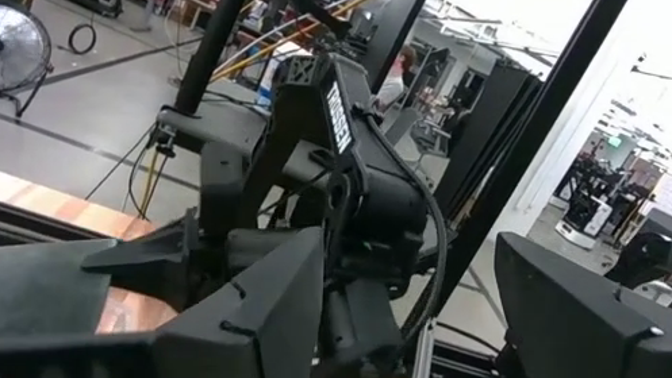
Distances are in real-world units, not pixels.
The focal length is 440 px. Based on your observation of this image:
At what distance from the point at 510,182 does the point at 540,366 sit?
62.0 cm

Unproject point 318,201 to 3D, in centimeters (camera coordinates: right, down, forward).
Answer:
(-3.7, 2.8, 98.7)

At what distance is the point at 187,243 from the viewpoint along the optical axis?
0.31 meters

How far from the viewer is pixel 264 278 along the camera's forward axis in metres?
0.08

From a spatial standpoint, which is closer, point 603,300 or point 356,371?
point 603,300

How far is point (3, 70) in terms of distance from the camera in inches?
99.45

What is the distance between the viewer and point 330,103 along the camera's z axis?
0.41 meters

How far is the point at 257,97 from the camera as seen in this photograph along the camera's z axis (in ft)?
4.15

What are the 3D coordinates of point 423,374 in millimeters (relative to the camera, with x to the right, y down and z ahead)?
(142, 298, 701)

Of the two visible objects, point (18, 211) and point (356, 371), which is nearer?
point (356, 371)

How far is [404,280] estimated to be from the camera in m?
0.34

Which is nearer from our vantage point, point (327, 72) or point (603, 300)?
point (603, 300)

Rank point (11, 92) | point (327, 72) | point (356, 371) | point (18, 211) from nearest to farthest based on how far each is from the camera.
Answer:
1. point (356, 371)
2. point (327, 72)
3. point (18, 211)
4. point (11, 92)

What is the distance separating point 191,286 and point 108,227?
0.49m

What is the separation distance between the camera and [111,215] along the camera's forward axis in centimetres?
78.1

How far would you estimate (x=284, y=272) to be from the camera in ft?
0.27

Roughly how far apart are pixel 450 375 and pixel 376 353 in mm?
568

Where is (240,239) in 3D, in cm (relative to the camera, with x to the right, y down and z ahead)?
(-7.1, 3.8, 33.6)

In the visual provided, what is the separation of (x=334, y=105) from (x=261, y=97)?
0.90 m

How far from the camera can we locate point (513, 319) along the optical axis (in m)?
0.09

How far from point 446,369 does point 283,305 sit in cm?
79.7

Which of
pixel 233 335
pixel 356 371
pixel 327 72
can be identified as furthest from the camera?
pixel 327 72

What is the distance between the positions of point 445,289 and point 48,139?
2498 mm
